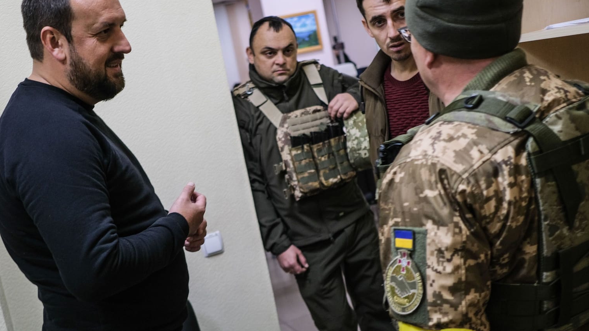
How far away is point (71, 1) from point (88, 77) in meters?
0.17

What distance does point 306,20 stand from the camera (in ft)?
17.2

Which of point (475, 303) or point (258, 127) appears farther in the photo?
point (258, 127)

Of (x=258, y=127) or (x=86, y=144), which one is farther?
(x=258, y=127)

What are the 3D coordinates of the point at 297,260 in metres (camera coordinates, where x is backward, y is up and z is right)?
(-2.34, -0.40, 0.01)

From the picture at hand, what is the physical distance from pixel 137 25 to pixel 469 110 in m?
1.49

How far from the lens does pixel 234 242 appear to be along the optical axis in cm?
228

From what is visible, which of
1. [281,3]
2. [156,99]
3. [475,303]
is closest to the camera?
[475,303]

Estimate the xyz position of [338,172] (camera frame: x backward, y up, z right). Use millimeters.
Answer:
(-2328, -29, 184)

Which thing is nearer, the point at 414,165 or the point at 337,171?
the point at 414,165

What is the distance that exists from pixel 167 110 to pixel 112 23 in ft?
3.03

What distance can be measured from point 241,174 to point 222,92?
0.34 metres

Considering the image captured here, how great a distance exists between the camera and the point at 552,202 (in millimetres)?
968

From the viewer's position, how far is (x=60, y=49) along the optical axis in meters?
1.20

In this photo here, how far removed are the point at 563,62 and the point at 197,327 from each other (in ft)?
5.31

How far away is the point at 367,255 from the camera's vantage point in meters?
2.43

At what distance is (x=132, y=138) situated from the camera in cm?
212

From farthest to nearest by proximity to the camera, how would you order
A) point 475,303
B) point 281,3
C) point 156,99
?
point 281,3, point 156,99, point 475,303

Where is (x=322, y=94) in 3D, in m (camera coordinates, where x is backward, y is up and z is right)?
(-2.43, 0.31, 0.12)

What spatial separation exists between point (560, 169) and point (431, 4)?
36cm

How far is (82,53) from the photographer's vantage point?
121cm

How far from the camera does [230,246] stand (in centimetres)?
227

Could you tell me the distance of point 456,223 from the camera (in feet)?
3.04
